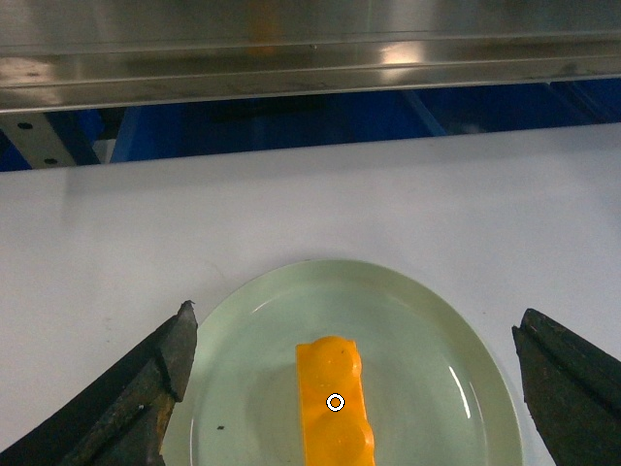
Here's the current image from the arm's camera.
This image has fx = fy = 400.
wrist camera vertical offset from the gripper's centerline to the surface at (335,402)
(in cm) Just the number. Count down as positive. +7.5
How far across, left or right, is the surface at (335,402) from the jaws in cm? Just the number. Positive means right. -0.3
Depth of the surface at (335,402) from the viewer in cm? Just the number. 16.9
